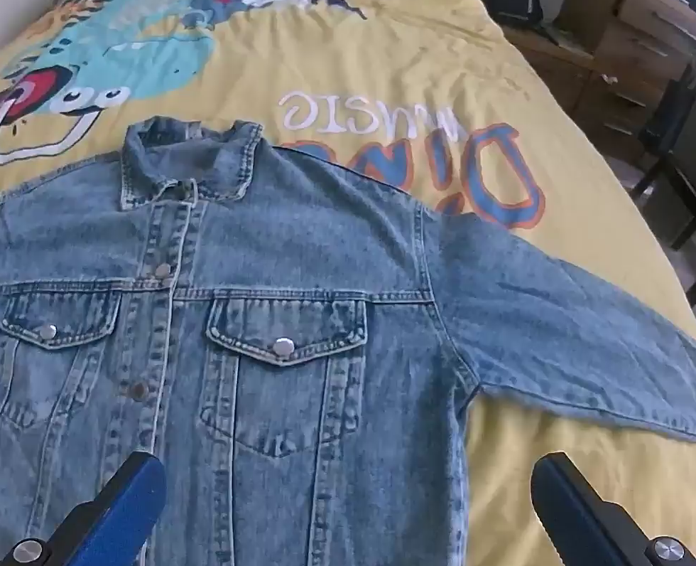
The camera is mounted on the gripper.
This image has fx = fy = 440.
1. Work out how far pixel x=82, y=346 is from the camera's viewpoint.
Approx. 326 millimeters
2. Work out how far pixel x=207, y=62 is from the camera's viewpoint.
Approx. 674 millimeters
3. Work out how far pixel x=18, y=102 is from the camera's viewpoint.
Approx. 578 millimeters
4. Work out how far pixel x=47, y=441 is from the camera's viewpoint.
Approx. 271 millimeters
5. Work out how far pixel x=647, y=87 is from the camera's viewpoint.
Approx. 1383 millimeters
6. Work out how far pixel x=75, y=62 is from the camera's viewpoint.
Approx. 674 millimeters
